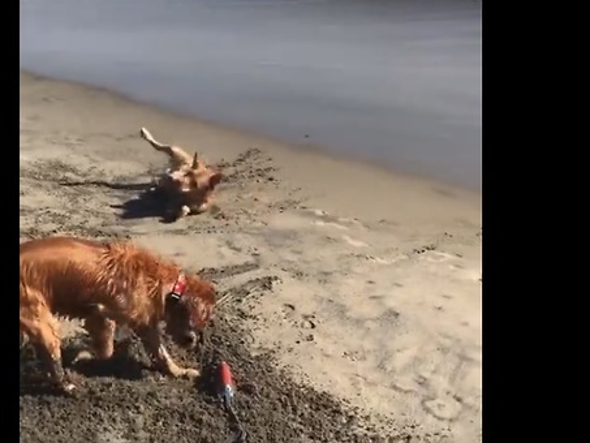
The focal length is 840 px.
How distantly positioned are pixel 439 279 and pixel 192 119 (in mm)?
5111

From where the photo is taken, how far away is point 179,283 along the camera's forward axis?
574cm

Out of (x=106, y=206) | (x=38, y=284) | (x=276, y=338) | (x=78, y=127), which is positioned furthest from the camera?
(x=78, y=127)

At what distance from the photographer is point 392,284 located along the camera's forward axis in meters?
7.10

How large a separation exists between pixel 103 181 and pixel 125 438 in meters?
4.37

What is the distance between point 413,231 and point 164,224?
242cm

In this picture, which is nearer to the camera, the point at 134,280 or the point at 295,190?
the point at 134,280

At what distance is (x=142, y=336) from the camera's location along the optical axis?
19.2 ft

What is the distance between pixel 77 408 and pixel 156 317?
0.81 metres

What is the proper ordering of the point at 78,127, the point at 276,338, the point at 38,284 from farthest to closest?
the point at 78,127, the point at 276,338, the point at 38,284

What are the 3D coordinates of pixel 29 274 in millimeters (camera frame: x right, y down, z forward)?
(-1702, 338, 5302)

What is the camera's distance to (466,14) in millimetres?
14708

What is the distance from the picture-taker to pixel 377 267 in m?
7.38

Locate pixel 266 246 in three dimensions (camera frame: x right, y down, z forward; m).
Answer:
(-0.27, 0.24, 7.76)

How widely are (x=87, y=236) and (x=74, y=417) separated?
279cm

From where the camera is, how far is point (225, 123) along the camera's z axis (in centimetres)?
1090

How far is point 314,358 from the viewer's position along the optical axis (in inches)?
244

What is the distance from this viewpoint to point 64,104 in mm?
12035

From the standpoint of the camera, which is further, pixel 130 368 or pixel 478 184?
pixel 478 184

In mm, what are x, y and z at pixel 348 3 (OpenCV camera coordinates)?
(1015, -4153, 16045)

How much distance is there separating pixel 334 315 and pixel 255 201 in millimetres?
2364

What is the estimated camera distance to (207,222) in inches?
327

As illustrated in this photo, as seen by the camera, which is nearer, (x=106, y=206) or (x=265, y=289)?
(x=265, y=289)
